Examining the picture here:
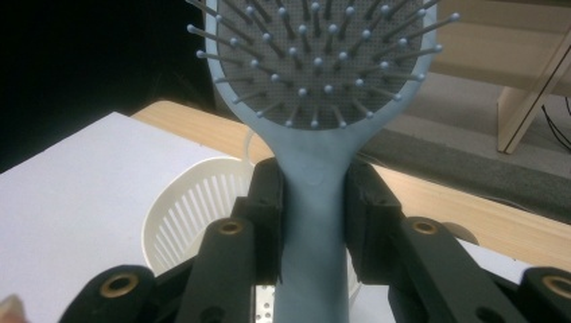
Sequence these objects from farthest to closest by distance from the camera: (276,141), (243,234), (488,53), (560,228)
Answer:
(488,53) → (560,228) → (276,141) → (243,234)

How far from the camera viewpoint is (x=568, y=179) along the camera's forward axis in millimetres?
1253

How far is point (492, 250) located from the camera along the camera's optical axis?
0.971ft

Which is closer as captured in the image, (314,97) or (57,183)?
(314,97)

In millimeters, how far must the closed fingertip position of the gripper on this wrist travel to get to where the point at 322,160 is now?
25

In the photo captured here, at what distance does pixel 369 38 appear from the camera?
80mm

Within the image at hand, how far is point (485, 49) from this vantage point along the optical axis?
1.23 metres

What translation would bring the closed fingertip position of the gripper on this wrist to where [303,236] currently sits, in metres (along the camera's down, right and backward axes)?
(0.017, -0.003, 0.022)

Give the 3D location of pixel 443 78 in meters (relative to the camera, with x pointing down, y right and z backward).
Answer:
(-0.571, 1.095, -2.009)

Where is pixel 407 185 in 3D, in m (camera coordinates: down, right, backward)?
(0.032, 0.166, -0.396)

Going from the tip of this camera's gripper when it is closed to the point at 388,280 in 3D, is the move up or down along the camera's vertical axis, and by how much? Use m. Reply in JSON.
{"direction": "down", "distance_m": 0.026}

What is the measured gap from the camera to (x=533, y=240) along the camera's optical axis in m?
0.33

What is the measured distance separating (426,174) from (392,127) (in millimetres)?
331

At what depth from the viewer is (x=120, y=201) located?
359mm

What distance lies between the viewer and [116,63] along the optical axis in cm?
109.7

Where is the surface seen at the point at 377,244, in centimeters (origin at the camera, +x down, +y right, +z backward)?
(2.2, 2.4, -7.7)

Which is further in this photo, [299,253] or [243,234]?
[299,253]

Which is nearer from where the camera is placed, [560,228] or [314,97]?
[314,97]

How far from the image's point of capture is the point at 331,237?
91mm

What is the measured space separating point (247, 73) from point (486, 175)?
4.940 ft

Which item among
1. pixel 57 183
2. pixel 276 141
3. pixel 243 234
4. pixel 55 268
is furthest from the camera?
pixel 57 183

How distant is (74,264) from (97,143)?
0.707ft

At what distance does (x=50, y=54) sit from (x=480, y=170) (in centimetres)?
168.2

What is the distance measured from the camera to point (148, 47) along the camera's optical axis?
1.22 metres

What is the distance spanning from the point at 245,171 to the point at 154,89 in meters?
1.26

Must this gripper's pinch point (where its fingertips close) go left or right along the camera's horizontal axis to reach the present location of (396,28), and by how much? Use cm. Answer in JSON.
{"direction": "right", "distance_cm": 2.1}

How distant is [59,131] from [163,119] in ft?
2.19
